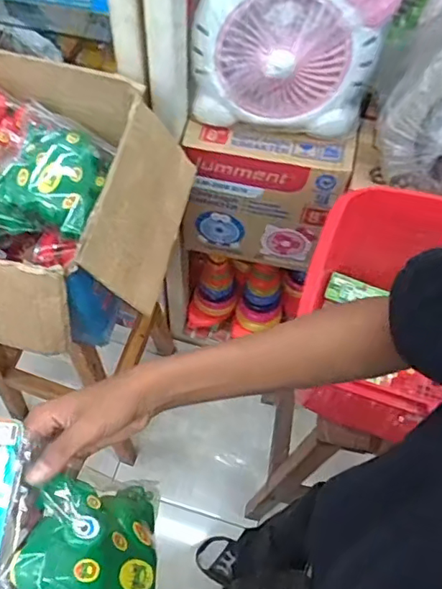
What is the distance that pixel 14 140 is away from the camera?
85.2 cm

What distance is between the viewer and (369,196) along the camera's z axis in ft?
2.375

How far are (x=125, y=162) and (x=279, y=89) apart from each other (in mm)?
263

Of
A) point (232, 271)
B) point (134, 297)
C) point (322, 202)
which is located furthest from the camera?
point (232, 271)

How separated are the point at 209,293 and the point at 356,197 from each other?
69.0 cm

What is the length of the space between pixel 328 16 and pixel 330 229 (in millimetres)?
270

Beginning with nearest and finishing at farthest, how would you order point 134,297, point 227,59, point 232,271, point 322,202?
point 134,297 < point 227,59 < point 322,202 < point 232,271

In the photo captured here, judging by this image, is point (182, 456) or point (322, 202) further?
point (182, 456)

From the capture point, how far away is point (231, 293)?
136.5 centimetres

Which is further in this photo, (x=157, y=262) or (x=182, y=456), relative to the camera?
(x=182, y=456)

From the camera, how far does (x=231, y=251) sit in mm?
1103

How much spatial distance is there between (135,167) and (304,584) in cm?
54.2

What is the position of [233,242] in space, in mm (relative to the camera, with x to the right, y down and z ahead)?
(19, -91, 1068)

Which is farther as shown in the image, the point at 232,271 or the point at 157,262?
the point at 232,271

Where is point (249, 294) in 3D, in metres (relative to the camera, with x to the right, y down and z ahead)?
(0.062, 0.010, 1.361)

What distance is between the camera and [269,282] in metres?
1.322

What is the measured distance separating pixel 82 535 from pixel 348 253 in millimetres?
575

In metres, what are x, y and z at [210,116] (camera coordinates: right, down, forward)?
(-0.023, -0.273, 0.905)

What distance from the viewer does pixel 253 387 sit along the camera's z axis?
458 millimetres

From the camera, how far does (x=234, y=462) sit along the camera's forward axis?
1.378m

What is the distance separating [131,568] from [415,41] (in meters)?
0.751

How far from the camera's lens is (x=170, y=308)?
1.418 metres

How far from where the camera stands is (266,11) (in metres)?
0.757
